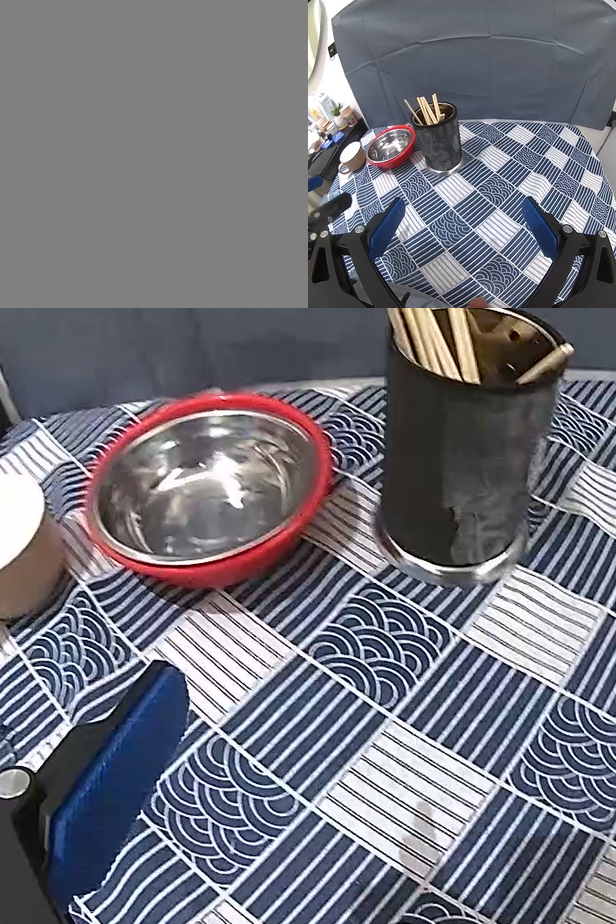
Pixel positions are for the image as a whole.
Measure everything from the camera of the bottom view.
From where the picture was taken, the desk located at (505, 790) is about 29.9 centimeters away.
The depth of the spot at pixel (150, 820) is 30.8 centimeters.
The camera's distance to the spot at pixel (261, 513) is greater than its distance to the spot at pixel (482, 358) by 7.8 centimeters.
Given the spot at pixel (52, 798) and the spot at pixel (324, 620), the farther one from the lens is the spot at pixel (324, 620).
